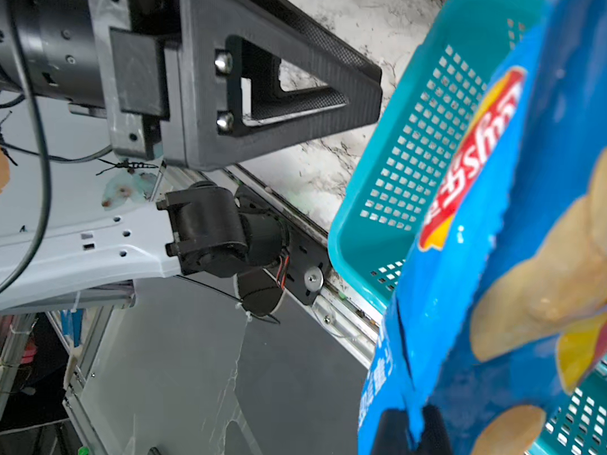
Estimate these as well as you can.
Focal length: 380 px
Question: Out of pixel [385, 441] and pixel [45, 42], which is closer in?
Answer: Pixel [385, 441]

Question: Where along the depth axis is pixel [387, 147], counting from the camera, in centimeters?
Answer: 33.0 cm

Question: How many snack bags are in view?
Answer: Just one

Question: Can you tell if the basket at [412, 134] is more than 77 cm away from the camera? Answer yes or no.
Answer: No

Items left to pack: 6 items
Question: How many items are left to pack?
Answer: 6 items

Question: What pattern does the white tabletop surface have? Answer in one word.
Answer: Marbled

Question: Let me know the depth of pixel [262, 431]. In centimeters, please.
Answer: 54.0 cm

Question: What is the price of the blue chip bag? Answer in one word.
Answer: Unknown

